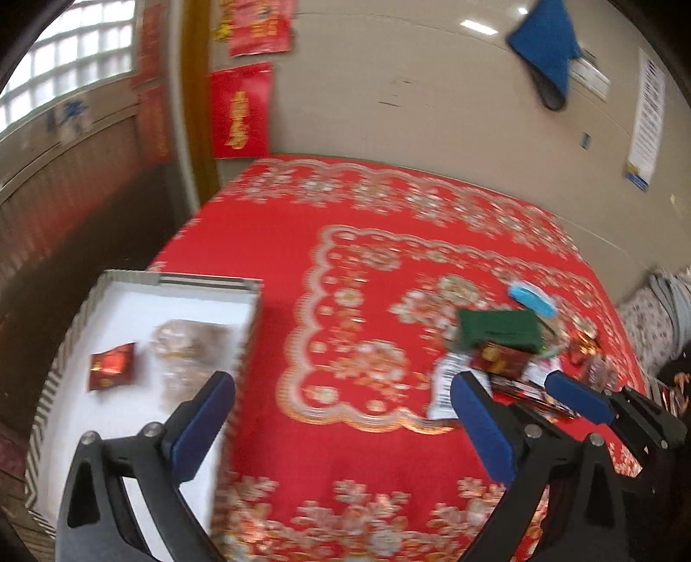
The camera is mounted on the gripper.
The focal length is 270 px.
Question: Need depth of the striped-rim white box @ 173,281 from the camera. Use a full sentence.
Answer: The striped-rim white box @ 173,281 appears at a camera distance of 24.9 cm.

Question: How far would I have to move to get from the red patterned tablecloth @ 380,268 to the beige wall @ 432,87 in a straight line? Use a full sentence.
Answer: The real-world distance between the red patterned tablecloth @ 380,268 and the beige wall @ 432,87 is approximately 48.8 cm.

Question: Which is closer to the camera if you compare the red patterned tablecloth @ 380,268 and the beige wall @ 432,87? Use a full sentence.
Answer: When the red patterned tablecloth @ 380,268 and the beige wall @ 432,87 are compared by distance to the camera, the closer is the red patterned tablecloth.

